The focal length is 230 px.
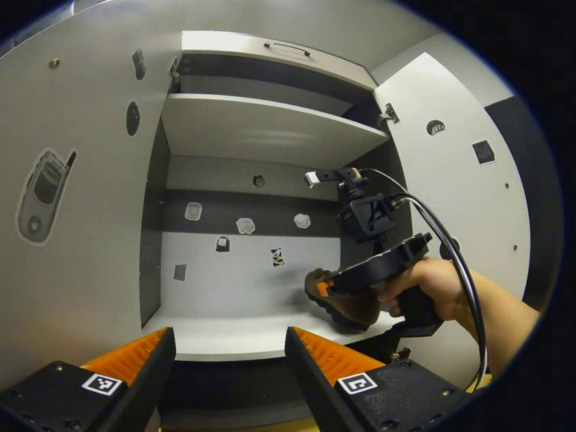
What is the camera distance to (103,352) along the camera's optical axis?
8.9 centimetres

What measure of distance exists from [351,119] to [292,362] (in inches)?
26.08

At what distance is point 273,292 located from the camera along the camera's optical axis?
553 mm

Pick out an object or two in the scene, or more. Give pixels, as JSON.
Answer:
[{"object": "dark sole", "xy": [333, 311]}]

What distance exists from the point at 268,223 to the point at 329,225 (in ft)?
0.624

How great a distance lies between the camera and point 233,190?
1.843 feet

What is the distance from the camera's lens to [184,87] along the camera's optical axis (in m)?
0.442

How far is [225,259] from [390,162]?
48.0 cm

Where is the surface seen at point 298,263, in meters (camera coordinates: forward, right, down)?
(0.594, 0.031, 0.145)

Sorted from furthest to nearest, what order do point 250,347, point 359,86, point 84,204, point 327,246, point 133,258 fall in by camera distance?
point 327,246
point 359,86
point 250,347
point 133,258
point 84,204

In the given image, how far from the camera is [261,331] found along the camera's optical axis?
1.133ft

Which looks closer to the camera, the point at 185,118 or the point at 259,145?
the point at 185,118

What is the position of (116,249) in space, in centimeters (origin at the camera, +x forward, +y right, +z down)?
(14.6, -14.5, 3.1)

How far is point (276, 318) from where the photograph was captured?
1.429ft

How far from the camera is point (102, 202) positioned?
0.386 ft

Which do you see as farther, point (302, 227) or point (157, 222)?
point (302, 227)

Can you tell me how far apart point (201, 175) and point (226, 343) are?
1.487 feet

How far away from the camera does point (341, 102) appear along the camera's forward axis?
0.557 m
